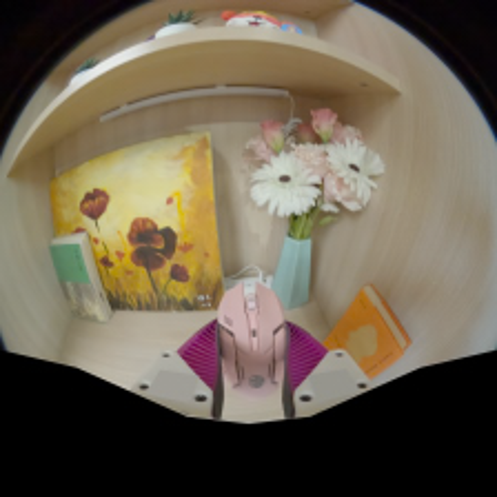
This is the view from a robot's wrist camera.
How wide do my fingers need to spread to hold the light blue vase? approximately 71 mm
